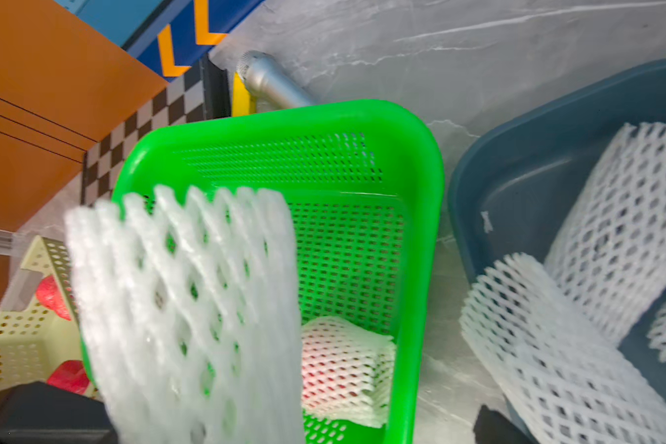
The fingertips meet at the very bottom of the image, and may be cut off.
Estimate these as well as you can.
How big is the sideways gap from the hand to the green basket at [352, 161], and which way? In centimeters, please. Maybe 3 cm to the right.
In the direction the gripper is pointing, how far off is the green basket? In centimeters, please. About 24 cm along the axis.
